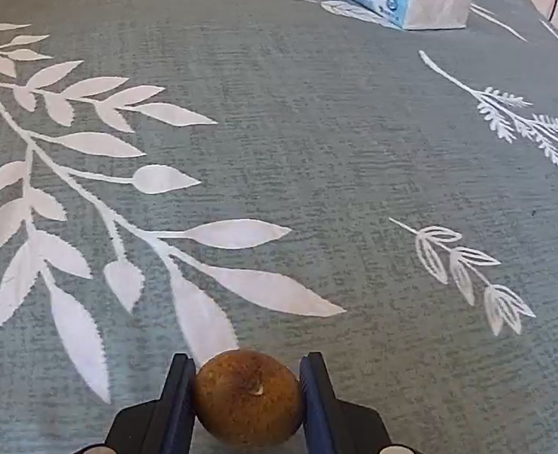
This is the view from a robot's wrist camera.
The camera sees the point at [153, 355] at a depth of 15 centimeters.
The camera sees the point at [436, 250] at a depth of 20 centimeters.
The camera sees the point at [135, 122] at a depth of 23 centimeters.
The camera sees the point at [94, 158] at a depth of 21 centimeters.
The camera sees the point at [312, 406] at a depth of 10 centimeters.
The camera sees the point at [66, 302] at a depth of 16 centimeters.
